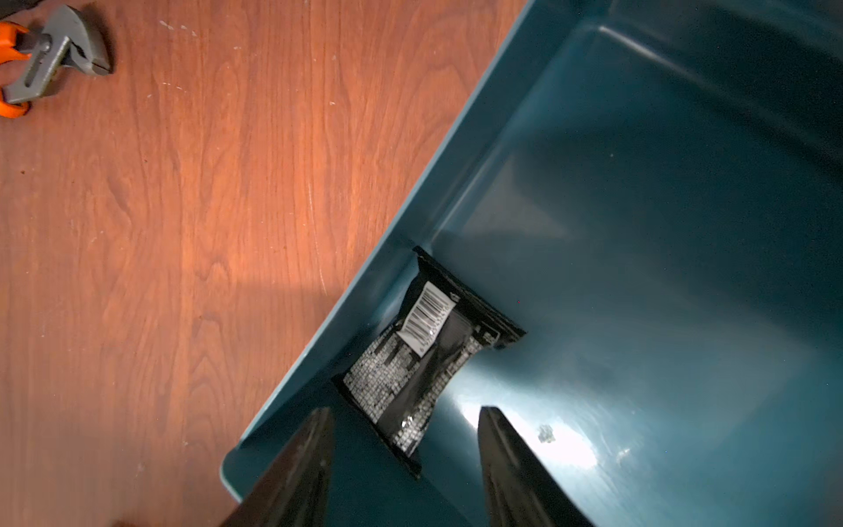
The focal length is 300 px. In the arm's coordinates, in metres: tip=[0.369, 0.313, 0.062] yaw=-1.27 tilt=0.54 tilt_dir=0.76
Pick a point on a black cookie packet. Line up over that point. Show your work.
Black cookie packet: at (446, 323)
Spot straight below the gripper: (427, 398)
Offset right in the image ≈ 0.008 m
Offset up in the image ≈ 0.028 m
Image right, in the arm's axes = (cos(yaw), sin(yaw)) = (cos(-1.27), sin(-1.27)) = (0.296, -0.955)
Image up, in the arm's axes = (-sin(yaw), cos(yaw)) = (0.955, 0.296)
Move = offset right × image right + offset up × image up = 0.008 × (0.296, -0.955) + 0.028 × (0.955, 0.296) = (0.029, 0.001) m
Goal = tip + move = (0.369, 0.313) + (0.029, 0.001) = (0.398, 0.314) m
Distance to move = √(0.029² + 0.001²) = 0.029 m
Lined up already (within 0.02 m)? 0.029 ≥ 0.02, so no
